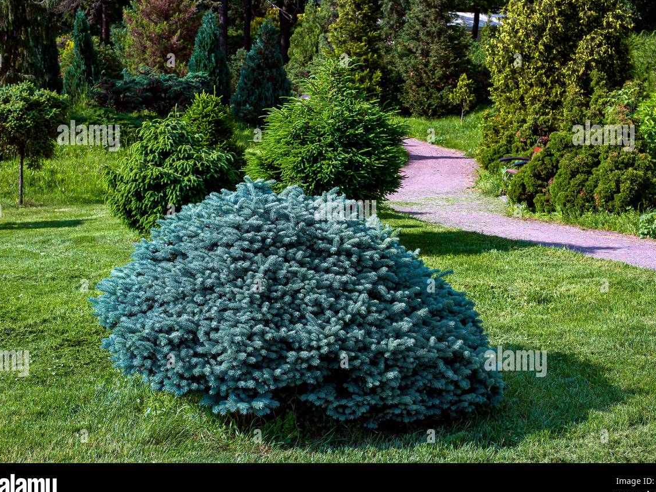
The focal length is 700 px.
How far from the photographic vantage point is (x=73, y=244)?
396 inches

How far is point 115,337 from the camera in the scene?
14.1 feet

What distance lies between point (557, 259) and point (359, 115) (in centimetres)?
310

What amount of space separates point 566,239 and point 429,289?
6.49m

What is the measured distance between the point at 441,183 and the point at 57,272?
10.9 m

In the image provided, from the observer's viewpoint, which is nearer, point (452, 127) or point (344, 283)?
point (344, 283)

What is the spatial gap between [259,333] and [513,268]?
198 inches

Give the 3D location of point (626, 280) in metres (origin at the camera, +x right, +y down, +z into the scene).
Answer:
(3.31, 0.38, 7.66)

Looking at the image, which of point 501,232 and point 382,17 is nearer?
point 501,232

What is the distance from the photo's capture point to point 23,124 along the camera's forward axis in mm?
13671

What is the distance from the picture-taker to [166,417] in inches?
170

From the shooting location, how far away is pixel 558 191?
39.7 ft

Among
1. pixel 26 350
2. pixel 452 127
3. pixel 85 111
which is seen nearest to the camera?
pixel 26 350

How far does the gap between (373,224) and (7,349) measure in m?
3.26

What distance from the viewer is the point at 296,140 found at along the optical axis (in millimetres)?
8920

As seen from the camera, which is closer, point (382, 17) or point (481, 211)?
point (481, 211)

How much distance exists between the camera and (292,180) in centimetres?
882

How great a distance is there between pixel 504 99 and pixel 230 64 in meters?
17.1

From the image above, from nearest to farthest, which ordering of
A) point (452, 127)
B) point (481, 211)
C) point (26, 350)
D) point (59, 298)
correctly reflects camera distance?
1. point (26, 350)
2. point (59, 298)
3. point (481, 211)
4. point (452, 127)

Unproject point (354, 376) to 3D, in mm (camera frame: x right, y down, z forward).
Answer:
(151, 751, 4034)

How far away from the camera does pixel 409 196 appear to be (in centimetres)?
1518

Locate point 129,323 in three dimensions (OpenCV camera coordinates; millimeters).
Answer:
(-1199, 467, 4243)

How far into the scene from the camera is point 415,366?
4048 mm
